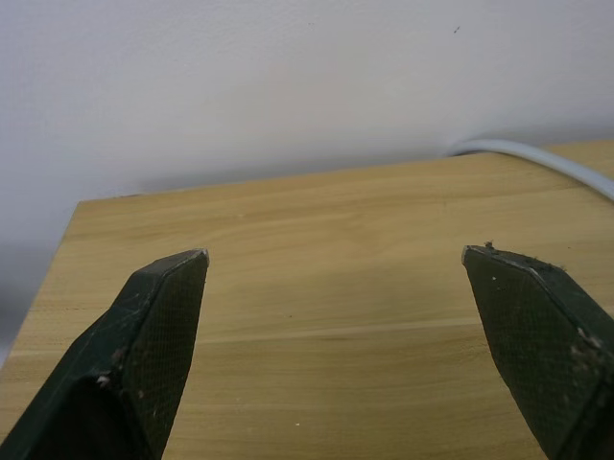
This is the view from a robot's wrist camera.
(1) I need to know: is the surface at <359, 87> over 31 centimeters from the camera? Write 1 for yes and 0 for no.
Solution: 0
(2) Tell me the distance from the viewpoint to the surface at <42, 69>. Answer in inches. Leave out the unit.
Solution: 8.6
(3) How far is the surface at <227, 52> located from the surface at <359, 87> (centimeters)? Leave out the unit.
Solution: 7.7
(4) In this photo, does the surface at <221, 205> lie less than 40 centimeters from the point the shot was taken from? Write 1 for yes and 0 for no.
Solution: 1
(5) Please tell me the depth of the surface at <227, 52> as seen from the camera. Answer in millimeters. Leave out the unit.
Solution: 209
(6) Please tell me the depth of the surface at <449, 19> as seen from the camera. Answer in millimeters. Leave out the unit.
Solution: 192
